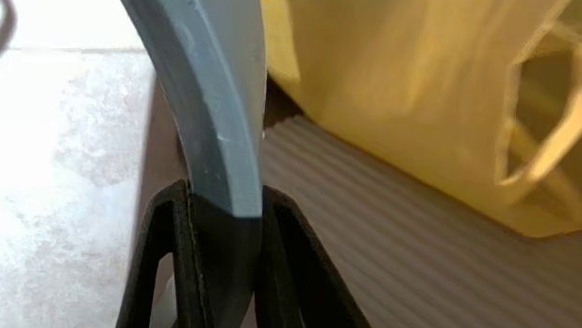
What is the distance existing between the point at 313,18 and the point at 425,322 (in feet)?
0.73

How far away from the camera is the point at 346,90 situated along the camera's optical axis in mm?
466

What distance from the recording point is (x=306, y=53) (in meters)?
0.48

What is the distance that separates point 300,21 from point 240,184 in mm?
374

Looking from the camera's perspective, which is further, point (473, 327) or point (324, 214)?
point (324, 214)

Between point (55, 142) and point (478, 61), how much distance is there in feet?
1.18

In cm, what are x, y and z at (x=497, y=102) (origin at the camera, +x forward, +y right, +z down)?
(35.1, 10.6, -3.1)

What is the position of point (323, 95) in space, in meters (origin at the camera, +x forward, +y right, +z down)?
(0.496, 0.022, -0.052)

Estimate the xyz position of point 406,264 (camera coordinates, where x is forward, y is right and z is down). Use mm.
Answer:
(412, 72, 66)

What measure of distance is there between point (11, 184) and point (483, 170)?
386mm

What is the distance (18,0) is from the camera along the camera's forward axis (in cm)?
46.6

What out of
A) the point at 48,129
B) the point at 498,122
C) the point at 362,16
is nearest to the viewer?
the point at 498,122

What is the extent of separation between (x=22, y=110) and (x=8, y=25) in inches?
2.81

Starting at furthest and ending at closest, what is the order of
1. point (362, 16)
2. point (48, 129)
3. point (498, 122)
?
1. point (48, 129)
2. point (362, 16)
3. point (498, 122)

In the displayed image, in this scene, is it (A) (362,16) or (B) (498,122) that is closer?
(B) (498,122)

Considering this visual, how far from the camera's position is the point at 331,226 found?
1.496ft

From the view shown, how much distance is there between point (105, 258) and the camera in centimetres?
61.2

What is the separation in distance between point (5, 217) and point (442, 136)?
38.1 centimetres

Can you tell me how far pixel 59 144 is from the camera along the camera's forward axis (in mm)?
533

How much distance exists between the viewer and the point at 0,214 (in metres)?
0.52

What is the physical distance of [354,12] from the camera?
1.413 feet

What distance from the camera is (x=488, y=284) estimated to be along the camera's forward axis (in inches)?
14.92

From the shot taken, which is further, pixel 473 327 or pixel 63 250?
pixel 63 250
